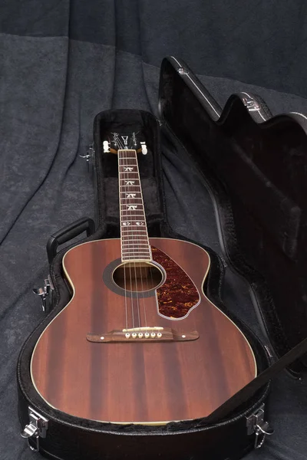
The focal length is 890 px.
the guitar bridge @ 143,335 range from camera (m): 1.62
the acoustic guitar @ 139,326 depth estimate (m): 1.65
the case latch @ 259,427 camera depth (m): 1.56
